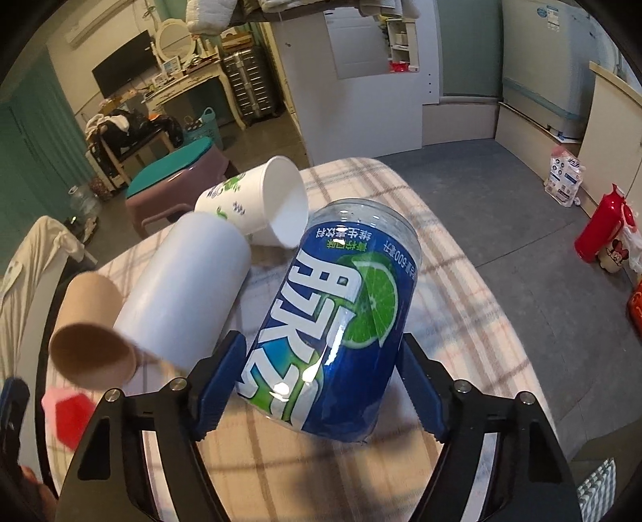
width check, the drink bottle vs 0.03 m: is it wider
yes
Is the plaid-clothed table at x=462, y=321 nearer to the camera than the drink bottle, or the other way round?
It's the drink bottle.
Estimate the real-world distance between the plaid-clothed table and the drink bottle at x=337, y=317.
My estimate is 0.099 m.
